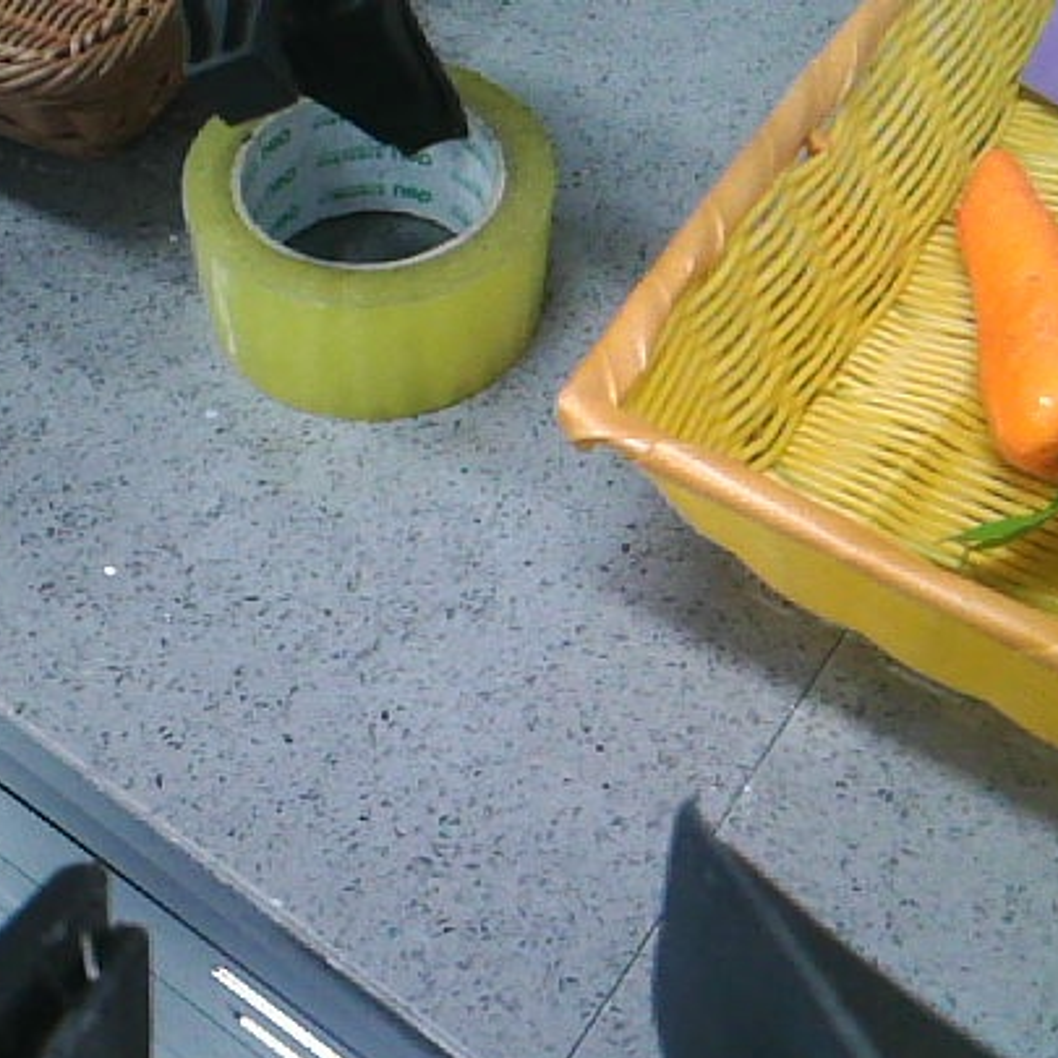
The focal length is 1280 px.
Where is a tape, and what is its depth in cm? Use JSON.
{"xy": [338, 338], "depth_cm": 36.6}
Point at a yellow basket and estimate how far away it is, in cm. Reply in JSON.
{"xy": [785, 372], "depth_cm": 35.3}
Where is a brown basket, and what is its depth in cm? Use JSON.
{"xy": [66, 77], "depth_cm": 38.7}
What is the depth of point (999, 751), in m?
0.328
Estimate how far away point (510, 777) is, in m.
0.329
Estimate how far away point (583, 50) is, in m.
0.488
